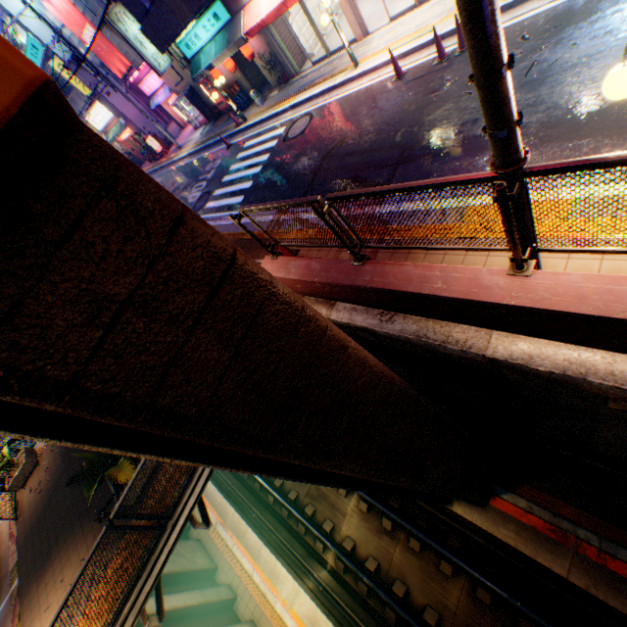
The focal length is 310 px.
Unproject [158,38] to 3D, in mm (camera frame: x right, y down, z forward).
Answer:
(-7287, -12895, 14711)

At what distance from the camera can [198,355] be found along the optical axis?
82.0 inches

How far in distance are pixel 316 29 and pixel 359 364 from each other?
15.4m

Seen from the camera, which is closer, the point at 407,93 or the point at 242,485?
the point at 407,93

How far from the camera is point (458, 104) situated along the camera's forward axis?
7.45 metres

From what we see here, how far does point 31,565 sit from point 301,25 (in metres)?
22.2

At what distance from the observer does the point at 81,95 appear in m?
24.5

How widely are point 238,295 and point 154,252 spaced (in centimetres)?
61

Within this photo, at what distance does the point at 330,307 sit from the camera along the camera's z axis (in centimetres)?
620

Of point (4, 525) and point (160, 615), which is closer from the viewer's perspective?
point (160, 615)

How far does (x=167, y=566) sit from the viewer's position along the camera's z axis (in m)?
10.9

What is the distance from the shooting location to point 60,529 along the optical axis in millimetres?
8414

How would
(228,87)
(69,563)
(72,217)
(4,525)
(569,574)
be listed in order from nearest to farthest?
(72,217) < (569,574) < (69,563) < (4,525) < (228,87)

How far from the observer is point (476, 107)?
7047 millimetres

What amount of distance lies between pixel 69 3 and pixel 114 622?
29638mm

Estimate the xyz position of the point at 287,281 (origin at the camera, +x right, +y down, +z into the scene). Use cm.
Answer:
(-53, -65, 644)

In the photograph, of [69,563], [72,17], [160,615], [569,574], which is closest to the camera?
[160,615]

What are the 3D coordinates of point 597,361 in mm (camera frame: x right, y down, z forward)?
(3078, 526, 3402)

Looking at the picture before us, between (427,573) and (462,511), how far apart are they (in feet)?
8.46

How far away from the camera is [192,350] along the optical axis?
2051 millimetres

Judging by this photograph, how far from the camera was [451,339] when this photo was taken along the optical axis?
14.6 ft

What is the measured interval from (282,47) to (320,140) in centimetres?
699

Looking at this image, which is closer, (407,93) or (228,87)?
(407,93)
